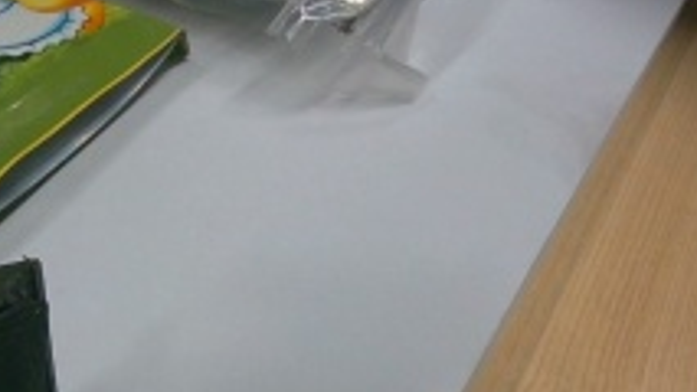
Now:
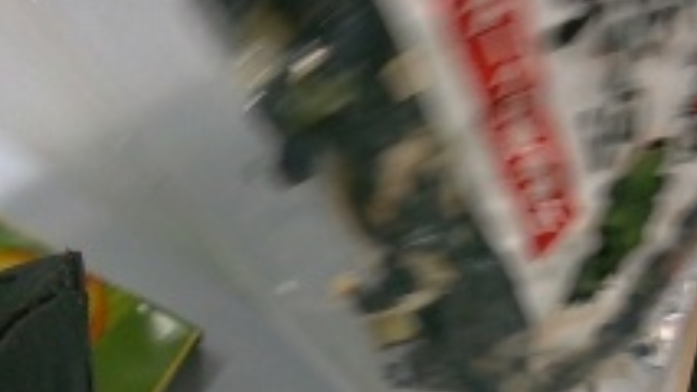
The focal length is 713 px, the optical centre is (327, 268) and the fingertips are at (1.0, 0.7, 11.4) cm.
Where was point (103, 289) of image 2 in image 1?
[100, 4]
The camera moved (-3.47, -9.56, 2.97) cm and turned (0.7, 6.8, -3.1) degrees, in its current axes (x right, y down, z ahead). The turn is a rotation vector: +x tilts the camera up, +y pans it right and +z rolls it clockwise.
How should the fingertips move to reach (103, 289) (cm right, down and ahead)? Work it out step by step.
In image 1: (100, 4)
Lens distortion: small
Corrected for the turn = (100, 4) rotated by (-0.7, -6.8, 3.1) degrees = (19, -13)
Parallax in y = -13 - 289 = -302 px
Pixels from centre = -13 - 268 = -281 px
Depth = (focal length × move down - pixels from centre × move ahead) / parallax = (713 × (-9.56) - (-281) × 2.97) / (-302) = (-6816.28 - (-834.57)) / (-302) = -5981.71 / (-302) = 19.8 cm
Right of the camera = (x - centre x) × depth / focal length = (103 - 327) × 19.8 / 713 = -6.2 cm
Down from the camera = (y - centre y) × depth / focal length = (289 - 268) × 19.8 / 713 = 0.6 cm
From the fingertips = (right, down, depth) - fingertips = (-6.2, 0.6, 19.8) - (1.0, 0.7, 11.4) = (-7.2, -0.1, 8.4) cm
Between the fingers? no
